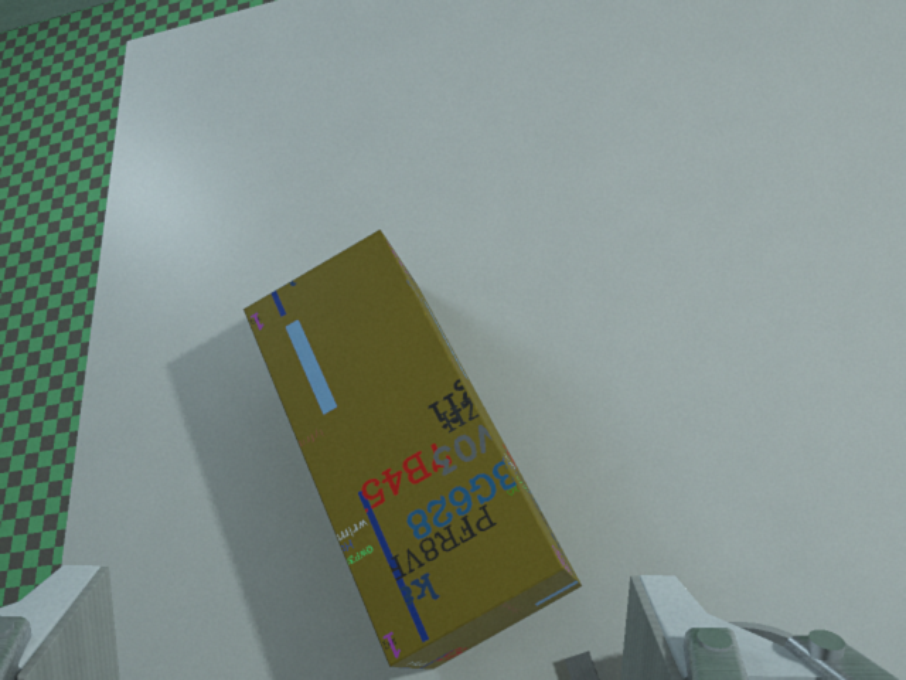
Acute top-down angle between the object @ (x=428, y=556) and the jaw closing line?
63°.
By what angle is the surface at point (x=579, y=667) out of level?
0°.
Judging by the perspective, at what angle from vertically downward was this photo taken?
27°.
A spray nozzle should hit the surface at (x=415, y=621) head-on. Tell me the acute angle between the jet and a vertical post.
0°.
